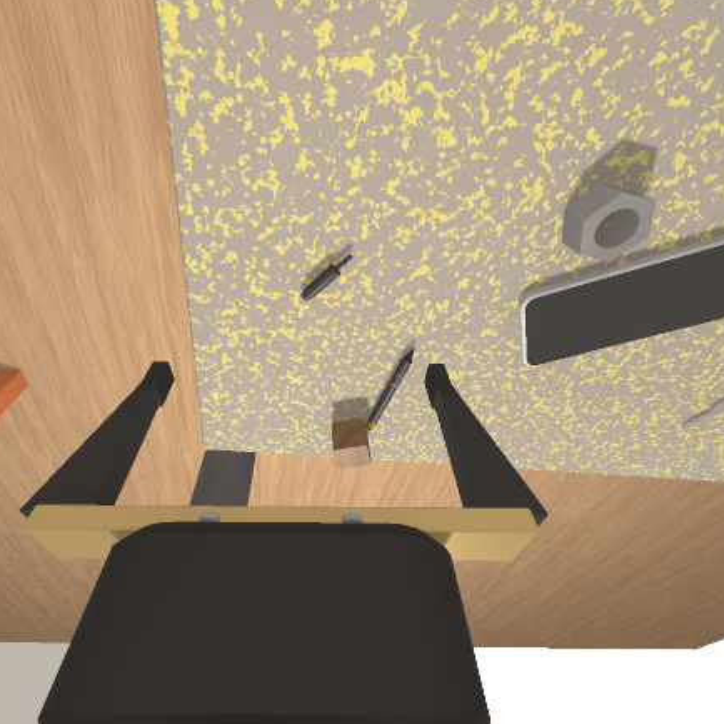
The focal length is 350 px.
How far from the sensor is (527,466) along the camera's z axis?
426 mm

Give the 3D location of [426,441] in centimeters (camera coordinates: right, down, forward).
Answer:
(5.9, 7.6, 37.9)

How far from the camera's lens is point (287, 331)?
0.267 m

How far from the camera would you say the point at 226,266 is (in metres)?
0.225

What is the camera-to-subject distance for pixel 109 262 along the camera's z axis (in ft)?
3.088

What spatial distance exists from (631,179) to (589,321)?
0.100 metres

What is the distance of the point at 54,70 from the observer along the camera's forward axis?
0.636 meters

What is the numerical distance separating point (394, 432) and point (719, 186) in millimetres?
290

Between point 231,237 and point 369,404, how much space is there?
190mm

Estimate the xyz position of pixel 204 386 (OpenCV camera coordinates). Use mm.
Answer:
(-140, 19, 297)

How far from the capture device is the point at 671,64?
18.1 cm

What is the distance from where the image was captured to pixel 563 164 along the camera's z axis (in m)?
0.208

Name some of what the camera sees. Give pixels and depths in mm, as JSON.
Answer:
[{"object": "block", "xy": [351, 442], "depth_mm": 327}, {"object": "phone", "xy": [638, 299], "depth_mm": 272}, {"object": "nut", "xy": [616, 231], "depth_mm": 232}, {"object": "key", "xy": [714, 409], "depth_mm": 379}, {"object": "plug", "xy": [324, 279], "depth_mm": 231}, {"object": "pen", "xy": [389, 389], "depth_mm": 311}]

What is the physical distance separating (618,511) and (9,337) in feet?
9.893

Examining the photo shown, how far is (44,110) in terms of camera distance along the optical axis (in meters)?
0.680
